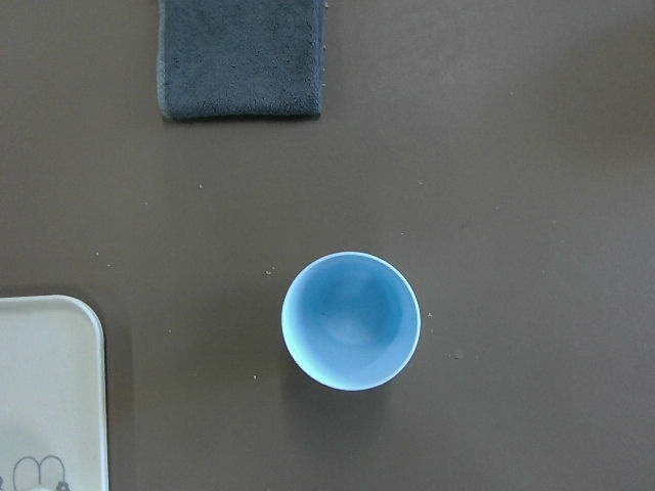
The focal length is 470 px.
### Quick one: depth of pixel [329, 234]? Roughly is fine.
Close to 35 cm.

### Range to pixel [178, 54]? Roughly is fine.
36 cm, roughly.

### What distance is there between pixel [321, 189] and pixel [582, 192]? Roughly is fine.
About 19 cm apart.

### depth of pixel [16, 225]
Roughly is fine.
The depth is 37 cm.

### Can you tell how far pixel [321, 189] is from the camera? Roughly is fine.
Its depth is about 35 cm.

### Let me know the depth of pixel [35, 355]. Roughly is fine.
That's 36 cm.

